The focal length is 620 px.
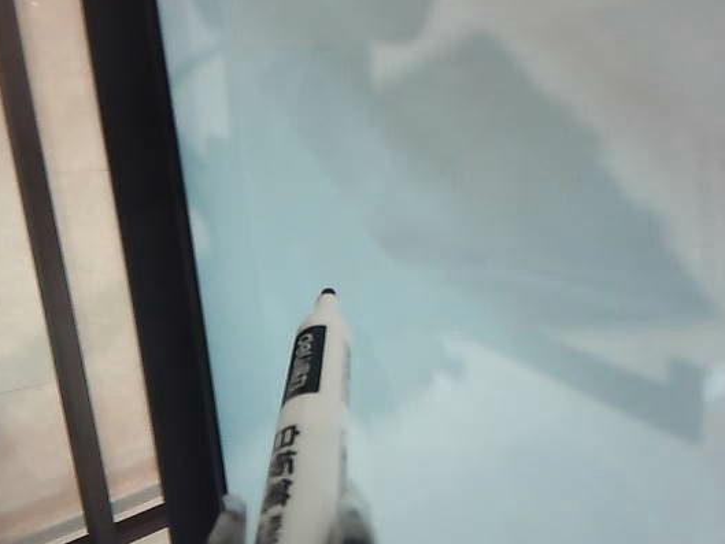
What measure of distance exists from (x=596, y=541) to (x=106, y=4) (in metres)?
0.32

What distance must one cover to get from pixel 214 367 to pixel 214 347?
1.2 cm

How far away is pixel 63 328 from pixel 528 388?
673mm

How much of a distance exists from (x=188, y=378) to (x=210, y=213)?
9.7cm

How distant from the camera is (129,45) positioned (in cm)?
32.7

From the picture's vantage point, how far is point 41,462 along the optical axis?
89.4cm

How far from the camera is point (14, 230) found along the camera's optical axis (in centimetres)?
85.2

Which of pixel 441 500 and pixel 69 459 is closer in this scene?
pixel 441 500

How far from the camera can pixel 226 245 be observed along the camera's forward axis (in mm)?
323

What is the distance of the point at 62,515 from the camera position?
0.92 meters

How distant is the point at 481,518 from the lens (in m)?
0.21

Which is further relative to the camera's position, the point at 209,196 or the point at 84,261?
the point at 84,261

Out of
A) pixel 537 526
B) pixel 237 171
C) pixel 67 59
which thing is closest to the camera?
pixel 537 526

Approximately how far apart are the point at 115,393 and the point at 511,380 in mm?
871

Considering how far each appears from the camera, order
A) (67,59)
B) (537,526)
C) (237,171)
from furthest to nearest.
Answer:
(67,59)
(237,171)
(537,526)

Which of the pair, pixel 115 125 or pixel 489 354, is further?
pixel 115 125

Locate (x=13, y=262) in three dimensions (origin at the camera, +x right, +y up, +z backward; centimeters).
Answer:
(-48.2, 1.3, -85.4)

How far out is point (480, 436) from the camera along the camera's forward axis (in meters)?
0.21

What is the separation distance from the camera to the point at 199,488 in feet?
1.19

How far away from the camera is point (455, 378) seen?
0.21 metres

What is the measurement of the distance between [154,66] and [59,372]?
19.83 inches

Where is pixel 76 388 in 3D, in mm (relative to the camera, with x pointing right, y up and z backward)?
(-334, -136, -722)

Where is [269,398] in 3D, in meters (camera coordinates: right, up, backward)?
(-0.046, -0.063, -0.307)
